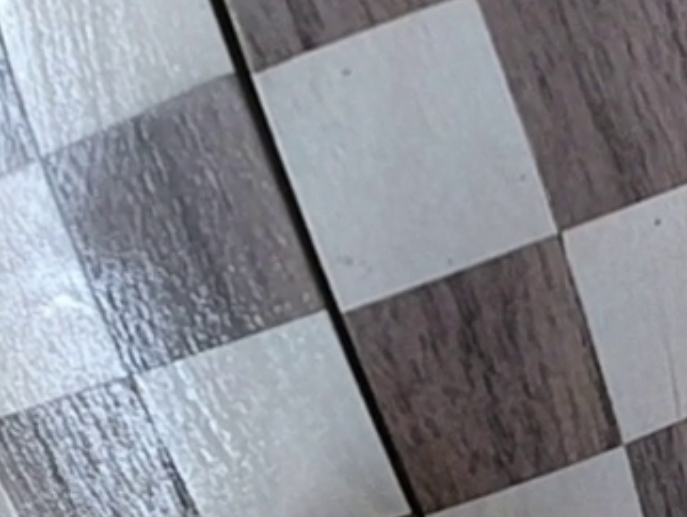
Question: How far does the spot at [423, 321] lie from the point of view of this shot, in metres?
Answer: Its depth is about 0.088 m.

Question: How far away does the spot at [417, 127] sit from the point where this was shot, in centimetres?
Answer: I'd say 8.3 cm.

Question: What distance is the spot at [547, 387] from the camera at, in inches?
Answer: The spot at [547, 387] sits about 3.5 in away.

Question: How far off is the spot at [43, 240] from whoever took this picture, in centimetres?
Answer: Around 9.0 cm.

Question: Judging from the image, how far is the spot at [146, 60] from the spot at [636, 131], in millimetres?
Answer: ~60 mm

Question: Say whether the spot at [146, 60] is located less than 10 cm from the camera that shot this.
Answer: Yes.

